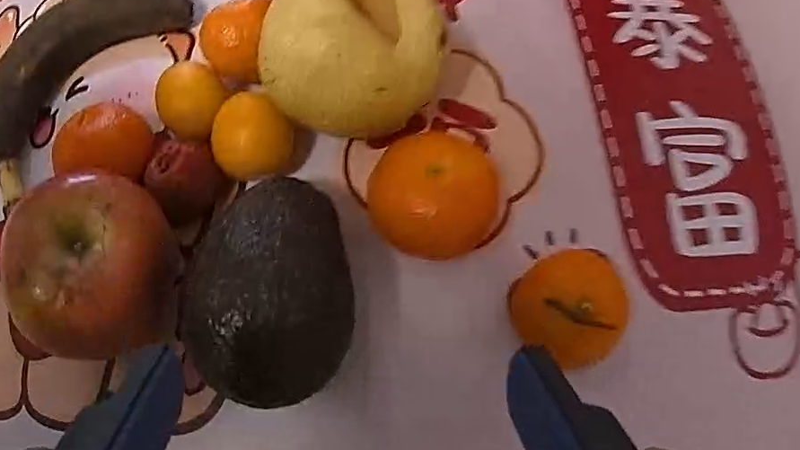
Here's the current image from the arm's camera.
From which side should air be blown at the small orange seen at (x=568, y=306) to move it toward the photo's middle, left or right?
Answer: right
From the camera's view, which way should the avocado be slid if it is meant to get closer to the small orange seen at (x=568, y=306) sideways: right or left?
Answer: right
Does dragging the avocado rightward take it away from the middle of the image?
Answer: no
